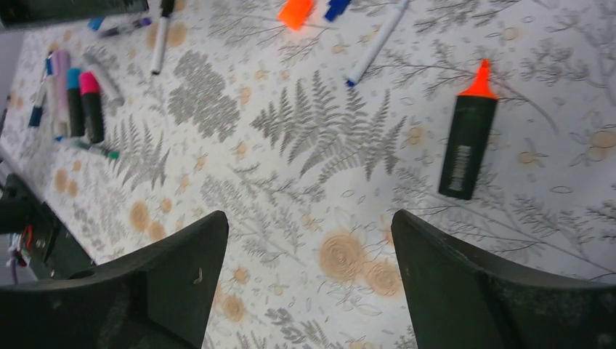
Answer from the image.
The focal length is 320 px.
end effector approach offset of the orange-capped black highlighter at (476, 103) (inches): 4
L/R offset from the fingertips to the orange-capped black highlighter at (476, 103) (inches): 5 to the right
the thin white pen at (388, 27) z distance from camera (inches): 10
